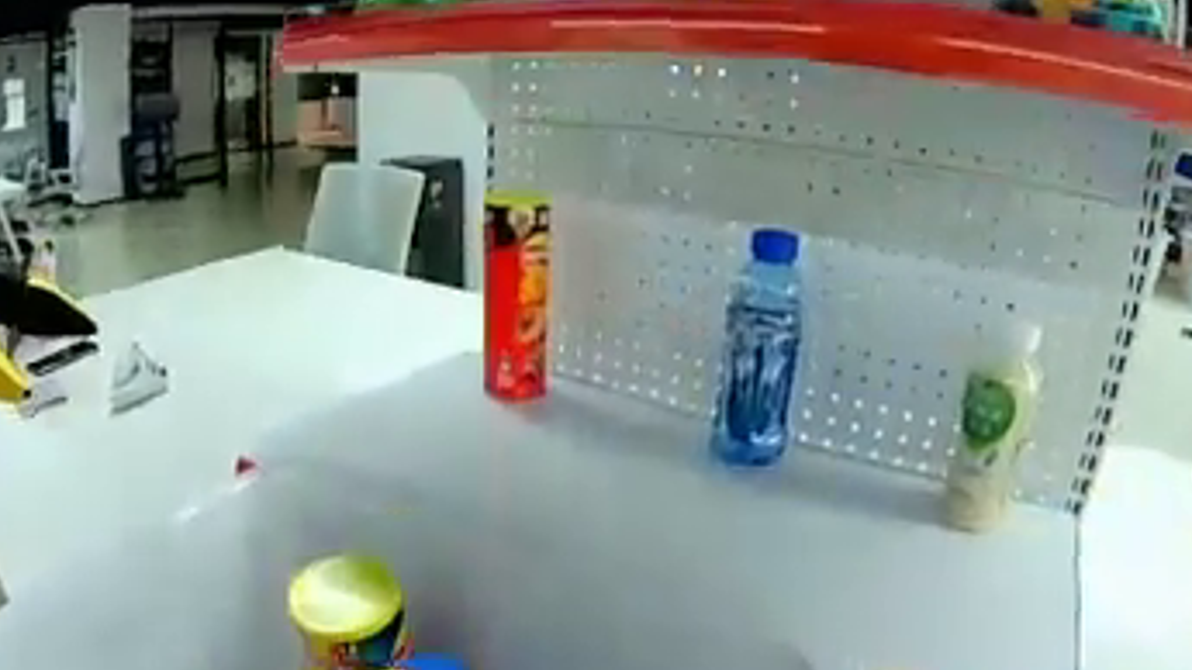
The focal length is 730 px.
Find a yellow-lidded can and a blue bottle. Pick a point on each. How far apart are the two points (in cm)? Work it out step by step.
Yellow-lidded can: at (350, 609), depth: about 36.9 cm
Blue bottle: at (765, 302), depth: about 60.3 cm
Gap across the image: about 32.5 cm
Depth gap = 60.3 - 36.9 = 23.4 cm
Distance = sqrt(gap across the image^2 + depth gap^2) = sqrt(32.5^2 + 23.4^2) = 40.0 cm
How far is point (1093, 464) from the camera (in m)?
0.570
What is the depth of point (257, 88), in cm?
628.1
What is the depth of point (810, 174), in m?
0.644
